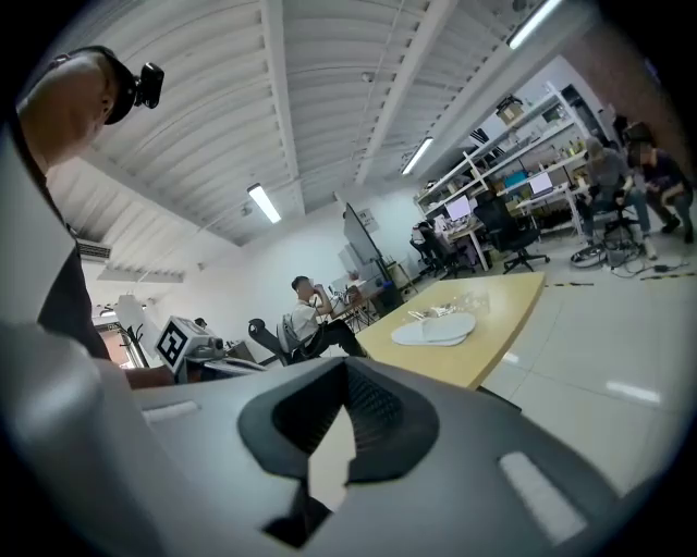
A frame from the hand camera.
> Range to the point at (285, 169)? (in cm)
217.7 centimetres
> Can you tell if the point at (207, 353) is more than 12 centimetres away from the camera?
yes
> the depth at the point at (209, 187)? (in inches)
63.6 inches
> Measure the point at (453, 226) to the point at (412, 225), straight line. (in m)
1.127 metres
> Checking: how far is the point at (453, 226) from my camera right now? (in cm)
297.8 centimetres
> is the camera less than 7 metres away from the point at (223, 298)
yes
